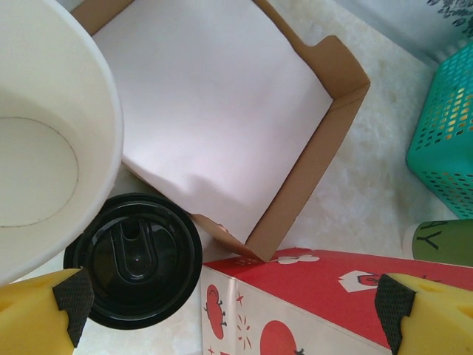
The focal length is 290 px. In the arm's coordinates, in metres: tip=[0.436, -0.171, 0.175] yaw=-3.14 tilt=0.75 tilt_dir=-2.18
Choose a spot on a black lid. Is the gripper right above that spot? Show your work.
Black lid: at (138, 251)
Going straight down, the gripper lands at: (144, 248)
Gap right in the picture ≈ -0.004 m
Gap up in the picture ≈ -0.002 m
Picture right, in the arm's axes = (cos(yaw), sin(yaw)) = (cos(-3.14), sin(-3.14)) = (-1.000, -0.002)
Picture up, in the arm's axes = (-sin(yaw), cos(yaw)) = (0.002, -1.000)
Move = gap right × picture right + gap up × picture up = -0.004 × (-1.000, -0.002) + (-0.002) × (0.002, -1.000) = (0.004, 0.002) m
Goal = tip + move = (0.436, -0.171) + (0.004, 0.002) = (0.440, -0.169) m
Length of the move = √(0.004² + 0.002²) = 0.004 m
Lined up (within 0.02 m)? 0.004 < 0.02, so yes
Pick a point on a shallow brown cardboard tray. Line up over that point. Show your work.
Shallow brown cardboard tray: at (341, 73)
Going straight down, the gripper lands at: (144, 248)
Gap right in the picture ≈ 0.182 m
Gap up in the picture ≈ 0.171 m
Picture right, in the arm's axes = (cos(yaw), sin(yaw)) = (cos(-3.14), sin(-3.14)) = (-1.000, -0.002)
Picture up, in the arm's axes = (-sin(yaw), cos(yaw)) = (0.002, -1.000)
Move = gap right × picture right + gap up × picture up = 0.182 × (-1.000, -0.002) + 0.171 × (0.002, -1.000) = (-0.182, -0.171) m
Goal = tip + move = (0.436, -0.171) + (-0.182, -0.171) = (0.254, -0.342) m
Length of the move = √((-0.182)² + (-0.171)²) = 0.250 m
Already lined up (within 0.02 m)? 0.250 ≥ 0.02, so no
